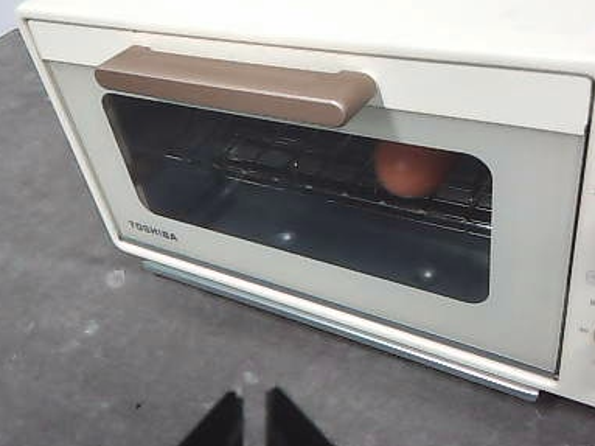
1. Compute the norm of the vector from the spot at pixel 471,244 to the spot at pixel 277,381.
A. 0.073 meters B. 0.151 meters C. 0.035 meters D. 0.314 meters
B
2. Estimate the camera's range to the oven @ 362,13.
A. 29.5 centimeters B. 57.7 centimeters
A
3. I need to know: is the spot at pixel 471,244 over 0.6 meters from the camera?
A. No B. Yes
A
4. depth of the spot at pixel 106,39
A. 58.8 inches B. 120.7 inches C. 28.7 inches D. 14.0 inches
D
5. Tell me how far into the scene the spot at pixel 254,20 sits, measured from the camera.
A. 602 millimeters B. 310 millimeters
B
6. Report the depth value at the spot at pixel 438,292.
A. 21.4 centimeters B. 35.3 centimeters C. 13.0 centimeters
B
